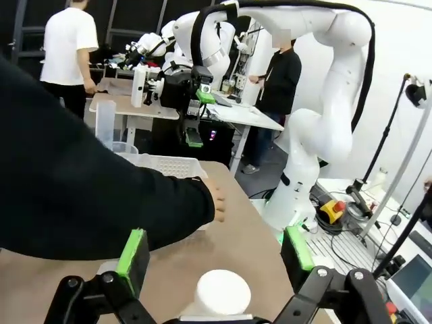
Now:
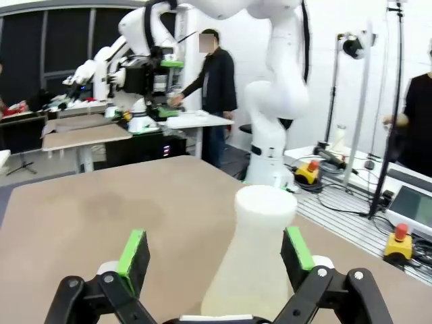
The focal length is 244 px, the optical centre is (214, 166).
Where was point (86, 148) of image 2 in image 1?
[131, 117]
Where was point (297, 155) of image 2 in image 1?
[330, 187]
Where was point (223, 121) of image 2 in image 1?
[272, 125]
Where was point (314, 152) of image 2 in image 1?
[347, 191]
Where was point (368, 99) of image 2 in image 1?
[421, 145]
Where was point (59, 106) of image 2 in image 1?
[118, 64]
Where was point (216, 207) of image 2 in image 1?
[220, 234]
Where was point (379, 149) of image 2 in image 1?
[416, 199]
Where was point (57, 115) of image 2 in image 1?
[116, 71]
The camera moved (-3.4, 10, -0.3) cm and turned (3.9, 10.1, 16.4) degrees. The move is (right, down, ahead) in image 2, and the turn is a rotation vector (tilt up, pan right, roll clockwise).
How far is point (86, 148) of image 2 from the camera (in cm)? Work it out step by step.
Same point in image 1: (131, 117)
Lens distortion: too large to triangulate
Depth by eye ≈ 145.1 cm
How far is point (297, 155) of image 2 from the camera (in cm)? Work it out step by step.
Same point in image 1: (330, 187)
Lens distortion: too large to triangulate
Depth by eye ≈ 116.4 cm
